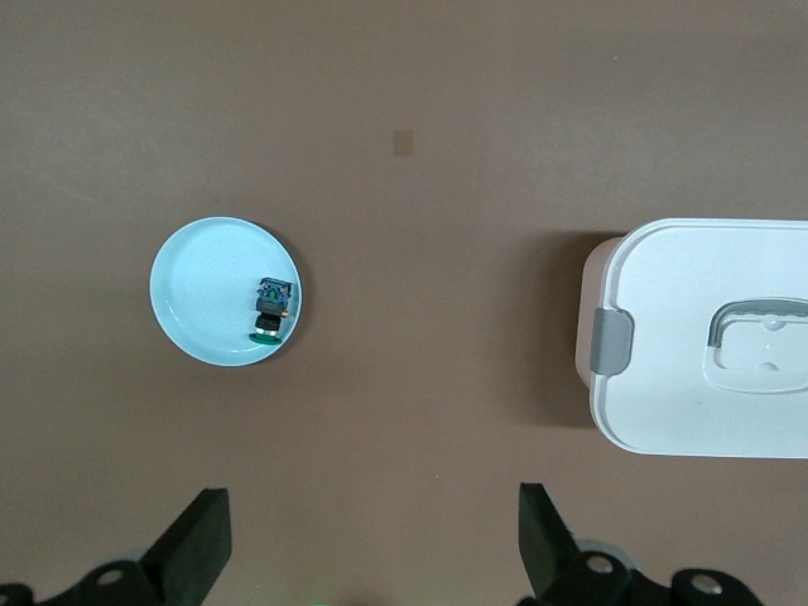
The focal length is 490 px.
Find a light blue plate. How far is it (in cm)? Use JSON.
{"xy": [208, 268], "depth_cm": 60.3}
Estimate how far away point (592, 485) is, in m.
0.664
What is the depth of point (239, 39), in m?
0.556
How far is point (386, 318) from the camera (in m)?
0.618
